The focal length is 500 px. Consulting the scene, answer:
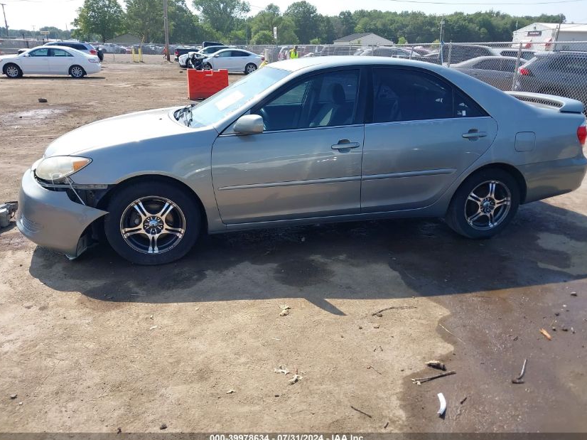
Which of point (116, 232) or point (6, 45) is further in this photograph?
point (6, 45)

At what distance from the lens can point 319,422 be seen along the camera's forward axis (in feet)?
8.65

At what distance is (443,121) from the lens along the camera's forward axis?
4617mm

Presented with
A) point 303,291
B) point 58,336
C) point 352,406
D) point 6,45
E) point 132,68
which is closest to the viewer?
point 352,406

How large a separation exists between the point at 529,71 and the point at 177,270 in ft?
40.0

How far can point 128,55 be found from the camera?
2114 inches

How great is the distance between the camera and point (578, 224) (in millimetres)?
5540

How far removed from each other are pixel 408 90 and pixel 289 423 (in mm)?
3208

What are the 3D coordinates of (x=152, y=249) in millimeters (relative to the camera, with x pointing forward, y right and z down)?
(4337, -1235, 261)

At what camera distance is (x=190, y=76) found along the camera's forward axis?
1523cm

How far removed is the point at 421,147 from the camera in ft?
14.9

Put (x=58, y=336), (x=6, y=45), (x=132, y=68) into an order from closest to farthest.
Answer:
(x=58, y=336), (x=132, y=68), (x=6, y=45)

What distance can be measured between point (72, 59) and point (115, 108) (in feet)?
39.0

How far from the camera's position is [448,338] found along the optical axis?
134 inches

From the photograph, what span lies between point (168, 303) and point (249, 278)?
73 centimetres

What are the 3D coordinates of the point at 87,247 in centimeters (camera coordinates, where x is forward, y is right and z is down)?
(440, -183, 24)

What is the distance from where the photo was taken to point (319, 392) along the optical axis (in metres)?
2.86

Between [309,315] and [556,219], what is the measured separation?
3.61 m

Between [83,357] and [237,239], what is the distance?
2102 millimetres

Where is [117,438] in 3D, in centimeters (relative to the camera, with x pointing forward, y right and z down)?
(252, -89, 111)

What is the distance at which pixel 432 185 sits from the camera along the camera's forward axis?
185 inches

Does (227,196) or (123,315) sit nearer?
(123,315)

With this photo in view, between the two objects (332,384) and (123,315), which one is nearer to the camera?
(332,384)
